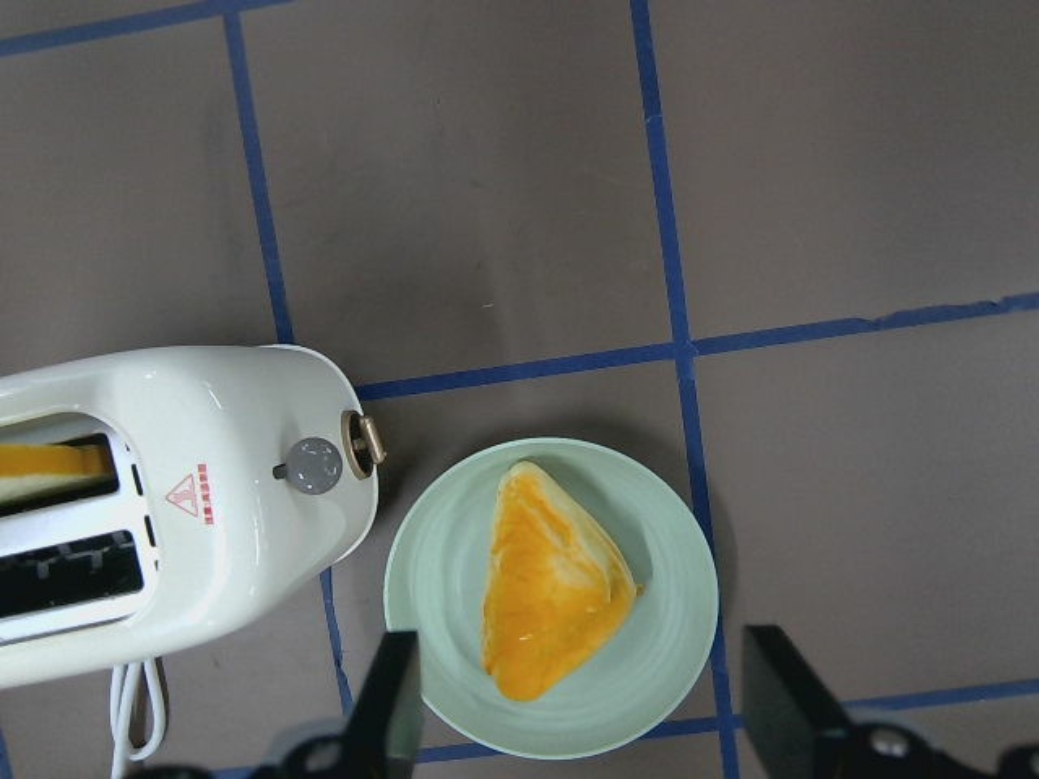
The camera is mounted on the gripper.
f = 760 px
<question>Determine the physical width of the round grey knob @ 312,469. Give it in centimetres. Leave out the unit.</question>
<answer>2.4</answer>
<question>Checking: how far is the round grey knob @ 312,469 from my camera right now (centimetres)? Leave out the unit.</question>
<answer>32.1</answer>
